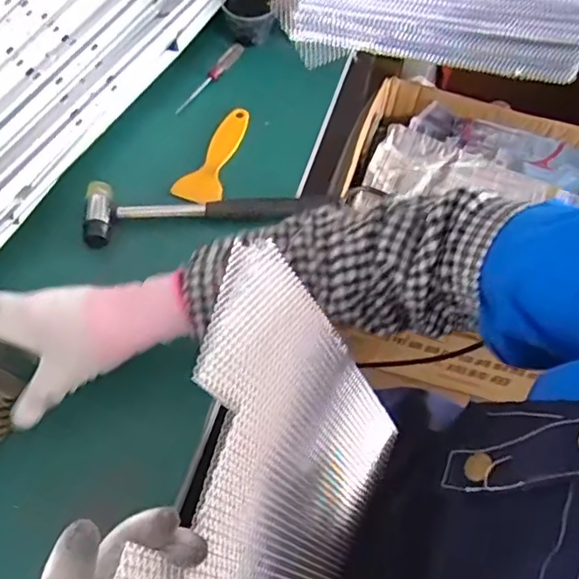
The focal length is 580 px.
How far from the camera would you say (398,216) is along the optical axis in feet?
1.344

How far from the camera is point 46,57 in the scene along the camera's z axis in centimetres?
55.1

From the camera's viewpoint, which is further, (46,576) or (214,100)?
(214,100)

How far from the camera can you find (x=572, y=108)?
0.983 m

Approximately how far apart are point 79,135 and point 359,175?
1.344 feet

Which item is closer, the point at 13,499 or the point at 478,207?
the point at 478,207

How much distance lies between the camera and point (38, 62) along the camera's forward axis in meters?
0.547

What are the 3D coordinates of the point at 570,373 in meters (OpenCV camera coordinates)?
(0.148, 0.044, 0.307)

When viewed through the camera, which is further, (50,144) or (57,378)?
(50,144)

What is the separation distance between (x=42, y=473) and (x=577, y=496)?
1.295 feet

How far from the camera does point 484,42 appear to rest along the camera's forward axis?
64.7 centimetres

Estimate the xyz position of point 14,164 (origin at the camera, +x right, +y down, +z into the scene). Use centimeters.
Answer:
(-23.4, -10.6, 49.4)

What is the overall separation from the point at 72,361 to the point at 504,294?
1.005 ft

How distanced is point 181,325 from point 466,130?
607 millimetres

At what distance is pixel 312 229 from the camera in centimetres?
43.3

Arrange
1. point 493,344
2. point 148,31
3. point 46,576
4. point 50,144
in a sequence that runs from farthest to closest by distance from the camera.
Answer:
point 148,31
point 50,144
point 493,344
point 46,576

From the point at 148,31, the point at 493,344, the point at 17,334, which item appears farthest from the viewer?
the point at 148,31

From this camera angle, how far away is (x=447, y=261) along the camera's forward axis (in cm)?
38.6

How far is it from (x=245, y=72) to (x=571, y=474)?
0.559 meters

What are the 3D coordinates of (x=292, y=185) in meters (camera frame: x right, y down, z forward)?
(0.004, -0.140, 0.780)

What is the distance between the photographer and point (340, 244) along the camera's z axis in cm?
41.6

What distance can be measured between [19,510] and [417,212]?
0.385 meters

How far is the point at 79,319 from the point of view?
0.436 m
